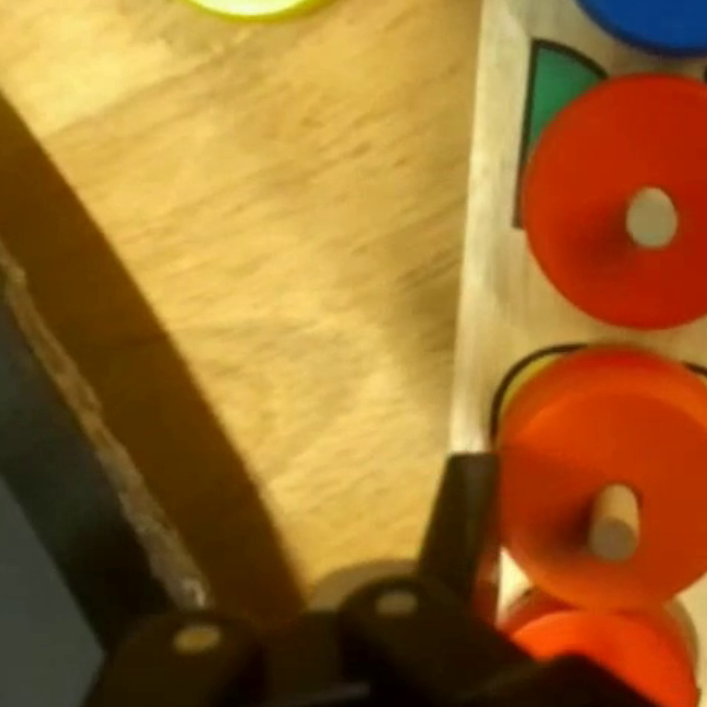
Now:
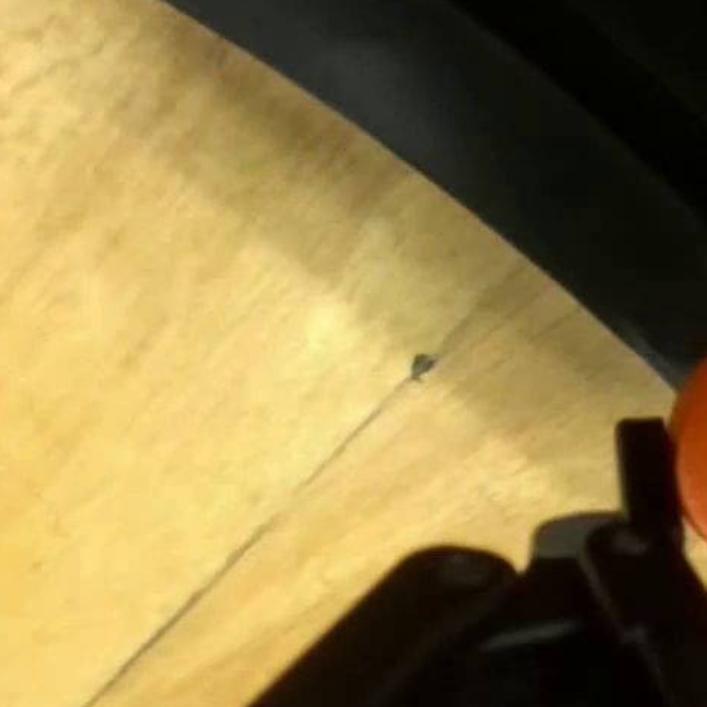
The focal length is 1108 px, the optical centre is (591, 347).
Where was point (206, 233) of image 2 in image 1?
out of view
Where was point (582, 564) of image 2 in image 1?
on the gripper
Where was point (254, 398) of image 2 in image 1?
out of view
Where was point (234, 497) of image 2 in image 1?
out of view
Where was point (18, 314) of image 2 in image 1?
out of view
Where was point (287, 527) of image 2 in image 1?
out of view
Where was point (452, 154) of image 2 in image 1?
out of view
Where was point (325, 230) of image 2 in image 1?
out of view
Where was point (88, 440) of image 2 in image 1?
out of view
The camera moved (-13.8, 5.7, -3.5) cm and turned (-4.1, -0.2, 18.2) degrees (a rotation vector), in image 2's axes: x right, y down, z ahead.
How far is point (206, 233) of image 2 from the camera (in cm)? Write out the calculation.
Match in image 1: out of view, so can't triangulate
Depth by eye ~ 22.0 cm
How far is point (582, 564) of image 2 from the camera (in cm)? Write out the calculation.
Match in image 1: it moves with the camera, so can't triangulate
Depth by eye ~ 12.4 cm
